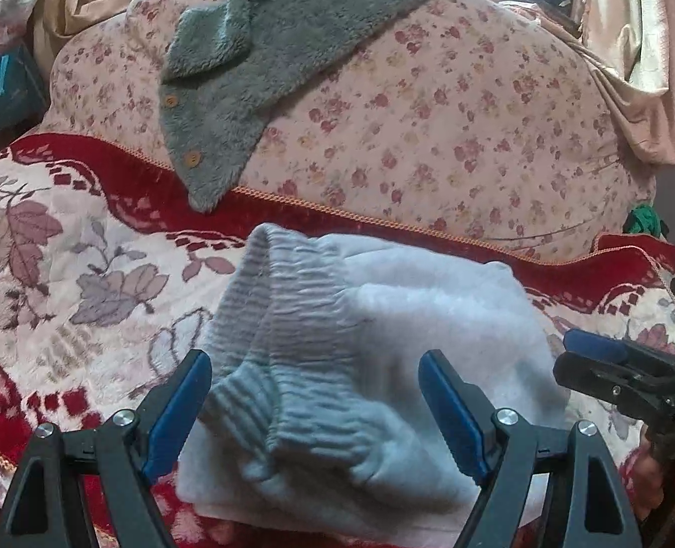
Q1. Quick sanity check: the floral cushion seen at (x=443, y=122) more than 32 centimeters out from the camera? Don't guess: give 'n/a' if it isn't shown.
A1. yep

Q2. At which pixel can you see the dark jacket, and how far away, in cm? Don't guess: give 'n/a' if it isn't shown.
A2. n/a

